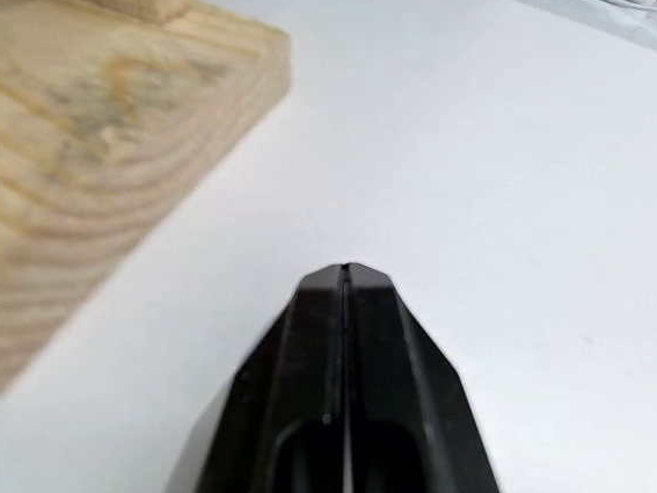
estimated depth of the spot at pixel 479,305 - 10.5 cm
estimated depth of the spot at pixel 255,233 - 10.8 cm
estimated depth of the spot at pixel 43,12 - 13.8 cm
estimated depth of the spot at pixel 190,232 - 10.4 cm
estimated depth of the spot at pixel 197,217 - 10.7 cm
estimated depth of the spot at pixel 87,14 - 14.1 cm
